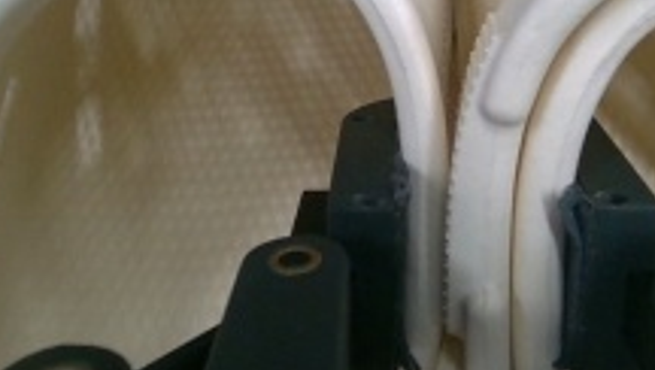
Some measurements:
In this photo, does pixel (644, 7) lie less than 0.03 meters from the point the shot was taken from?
No.

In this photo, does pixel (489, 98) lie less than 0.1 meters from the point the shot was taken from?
Yes.

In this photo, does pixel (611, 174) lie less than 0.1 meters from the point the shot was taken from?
Yes.

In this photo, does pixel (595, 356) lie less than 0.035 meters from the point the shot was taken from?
No.

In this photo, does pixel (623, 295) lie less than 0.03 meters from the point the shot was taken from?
No.

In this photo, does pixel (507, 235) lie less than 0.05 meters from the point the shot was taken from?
No.

